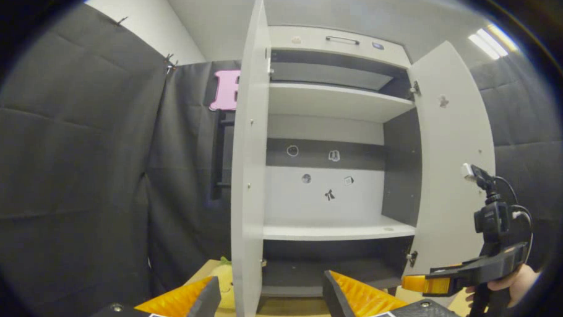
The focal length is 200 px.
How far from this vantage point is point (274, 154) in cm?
78.1

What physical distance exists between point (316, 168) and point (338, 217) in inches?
9.69

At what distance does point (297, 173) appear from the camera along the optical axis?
2.533 feet

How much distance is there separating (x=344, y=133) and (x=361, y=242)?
1.748 feet

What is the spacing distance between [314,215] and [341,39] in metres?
0.78

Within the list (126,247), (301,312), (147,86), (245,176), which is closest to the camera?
(245,176)

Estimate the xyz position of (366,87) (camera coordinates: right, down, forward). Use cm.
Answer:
(39.1, -38.0, 80.1)

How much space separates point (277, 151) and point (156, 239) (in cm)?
84.6

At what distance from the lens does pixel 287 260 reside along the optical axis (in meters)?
0.70

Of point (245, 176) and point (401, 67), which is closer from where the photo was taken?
point (245, 176)

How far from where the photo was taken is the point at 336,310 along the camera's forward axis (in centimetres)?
8.6

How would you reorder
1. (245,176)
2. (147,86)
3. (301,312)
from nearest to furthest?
(245,176) → (301,312) → (147,86)

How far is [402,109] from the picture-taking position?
609mm

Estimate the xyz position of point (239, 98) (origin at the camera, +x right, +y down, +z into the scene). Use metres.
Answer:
(-0.057, -0.095, 0.257)

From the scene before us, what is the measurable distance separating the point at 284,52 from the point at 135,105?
0.78 m

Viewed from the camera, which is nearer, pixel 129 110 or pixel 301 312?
pixel 301 312

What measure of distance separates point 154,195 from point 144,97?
0.62 m

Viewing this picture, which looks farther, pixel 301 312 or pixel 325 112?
pixel 325 112

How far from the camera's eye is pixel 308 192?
30.07 inches

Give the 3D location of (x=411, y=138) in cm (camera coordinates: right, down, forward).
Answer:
(45.5, -9.4, 58.6)

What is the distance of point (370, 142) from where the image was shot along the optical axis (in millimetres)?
777

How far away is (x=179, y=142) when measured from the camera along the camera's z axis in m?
0.92

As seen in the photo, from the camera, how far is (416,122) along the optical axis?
21.64 inches
